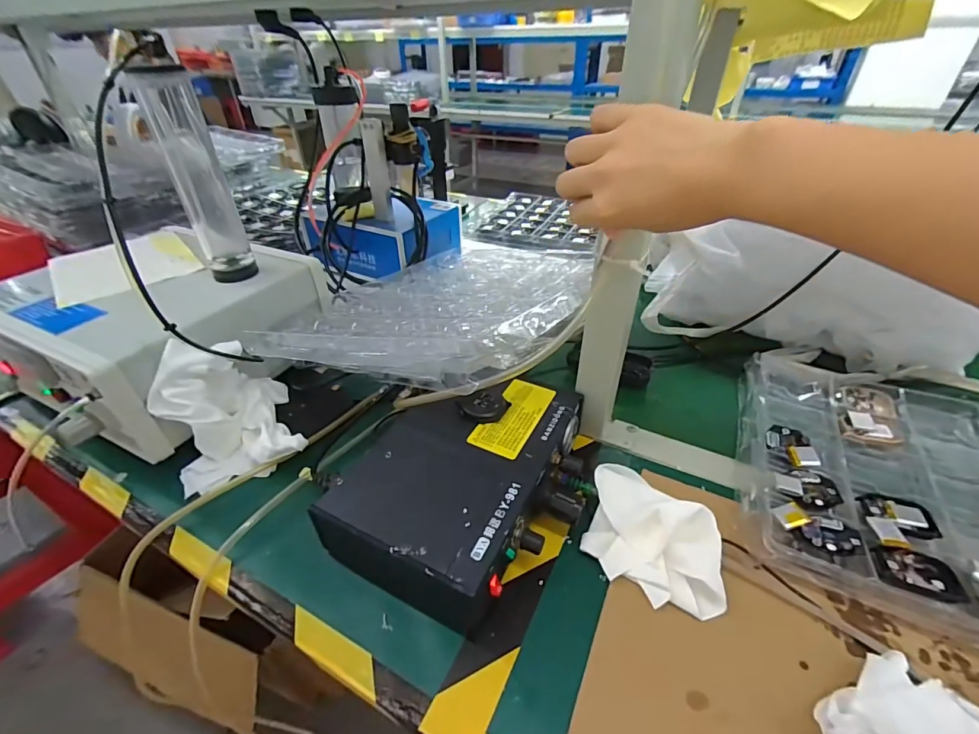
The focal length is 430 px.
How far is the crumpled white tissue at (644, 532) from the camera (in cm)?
36.5
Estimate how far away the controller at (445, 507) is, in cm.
40.1
